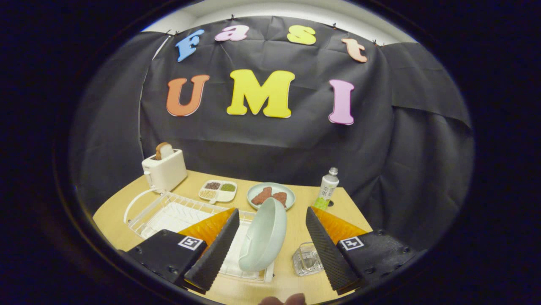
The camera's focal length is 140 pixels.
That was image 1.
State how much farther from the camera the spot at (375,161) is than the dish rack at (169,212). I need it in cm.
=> 41.7 cm
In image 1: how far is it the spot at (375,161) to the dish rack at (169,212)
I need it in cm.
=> 117.1 cm
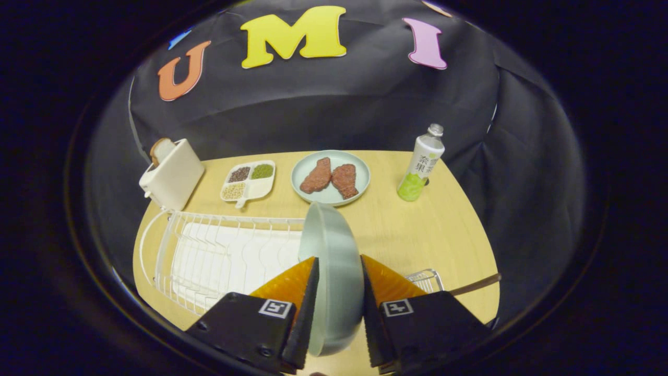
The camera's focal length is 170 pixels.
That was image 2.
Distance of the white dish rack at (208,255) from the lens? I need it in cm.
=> 26.4 cm
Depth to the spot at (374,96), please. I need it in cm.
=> 50.5 cm
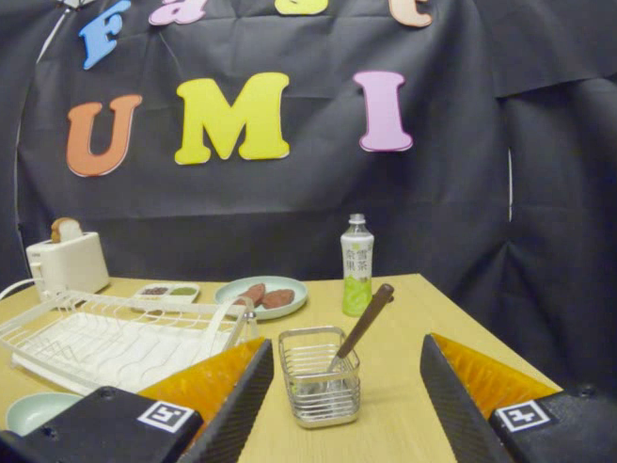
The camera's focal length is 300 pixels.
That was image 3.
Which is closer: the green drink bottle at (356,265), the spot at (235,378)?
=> The spot at (235,378)
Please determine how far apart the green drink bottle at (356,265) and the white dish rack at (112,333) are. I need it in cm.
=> 47.7 cm
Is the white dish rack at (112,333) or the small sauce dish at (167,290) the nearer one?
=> The white dish rack
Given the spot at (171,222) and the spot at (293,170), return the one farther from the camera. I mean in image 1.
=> The spot at (293,170)
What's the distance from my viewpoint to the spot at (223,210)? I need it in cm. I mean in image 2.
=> 37.2 cm
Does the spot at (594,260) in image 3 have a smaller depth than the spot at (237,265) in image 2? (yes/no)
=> No
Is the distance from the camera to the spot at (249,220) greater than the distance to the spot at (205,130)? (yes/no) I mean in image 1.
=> No
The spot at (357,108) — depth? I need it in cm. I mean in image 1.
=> 67.9 cm
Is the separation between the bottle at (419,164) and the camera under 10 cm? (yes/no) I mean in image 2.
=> No
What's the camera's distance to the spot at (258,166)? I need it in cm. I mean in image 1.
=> 80.3 cm
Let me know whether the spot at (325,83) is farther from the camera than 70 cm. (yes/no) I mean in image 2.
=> No
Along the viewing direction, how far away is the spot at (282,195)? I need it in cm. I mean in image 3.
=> 88.9 cm
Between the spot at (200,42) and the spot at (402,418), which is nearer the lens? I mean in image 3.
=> The spot at (402,418)
